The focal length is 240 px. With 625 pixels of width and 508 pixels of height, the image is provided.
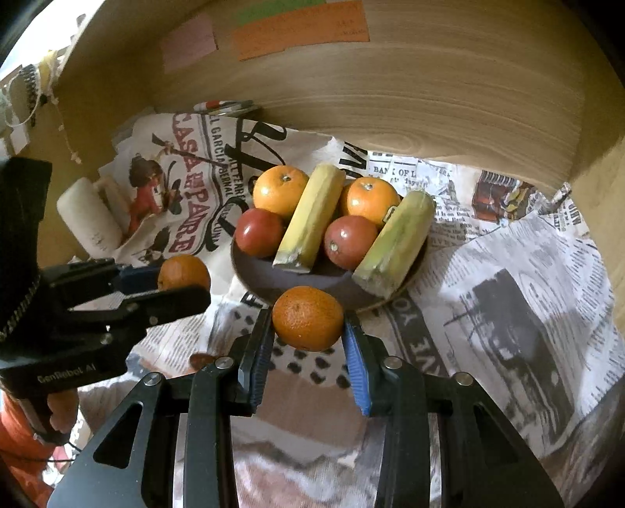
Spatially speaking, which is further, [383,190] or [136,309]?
[383,190]

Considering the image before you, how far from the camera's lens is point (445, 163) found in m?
0.274

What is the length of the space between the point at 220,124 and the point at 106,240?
0.920 ft

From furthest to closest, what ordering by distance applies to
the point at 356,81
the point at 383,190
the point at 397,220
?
the point at 356,81
the point at 383,190
the point at 397,220

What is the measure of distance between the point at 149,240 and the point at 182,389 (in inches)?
12.46

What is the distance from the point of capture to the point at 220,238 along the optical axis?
28.3cm

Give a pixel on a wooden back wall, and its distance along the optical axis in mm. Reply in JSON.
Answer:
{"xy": [390, 98], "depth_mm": 249}

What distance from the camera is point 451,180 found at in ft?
0.912

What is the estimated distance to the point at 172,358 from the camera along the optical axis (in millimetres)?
175

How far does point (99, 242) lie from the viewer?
302mm

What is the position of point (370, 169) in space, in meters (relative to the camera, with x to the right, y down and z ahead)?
(0.091, -0.127, 0.318)

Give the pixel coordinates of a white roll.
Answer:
(90, 219)

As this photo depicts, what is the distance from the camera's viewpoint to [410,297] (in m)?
0.186

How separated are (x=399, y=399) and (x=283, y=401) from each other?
0.111 meters

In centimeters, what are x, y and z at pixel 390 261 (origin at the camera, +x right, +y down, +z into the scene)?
(5.7, 0.1, 15.5)

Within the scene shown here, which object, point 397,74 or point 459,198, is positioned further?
point 459,198

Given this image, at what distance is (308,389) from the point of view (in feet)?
0.485

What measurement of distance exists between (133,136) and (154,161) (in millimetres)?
78

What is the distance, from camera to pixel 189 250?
279mm
